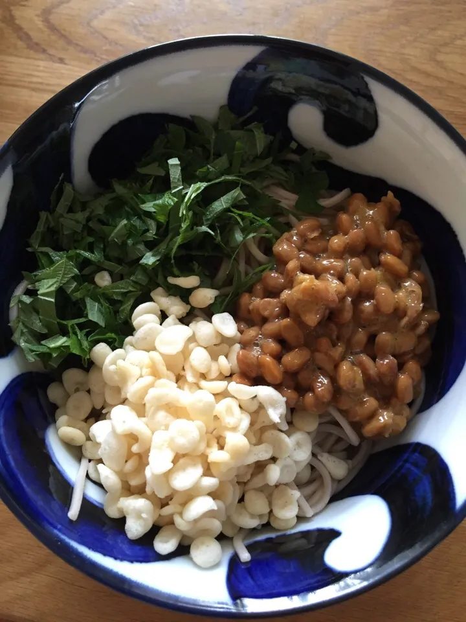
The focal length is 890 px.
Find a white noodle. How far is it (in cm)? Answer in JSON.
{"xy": [78, 490], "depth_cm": 33.8}
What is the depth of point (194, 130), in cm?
37.1
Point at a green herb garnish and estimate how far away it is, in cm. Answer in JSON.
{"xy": [156, 234], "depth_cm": 36.0}
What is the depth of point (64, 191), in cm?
35.9
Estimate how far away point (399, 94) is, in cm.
33.8
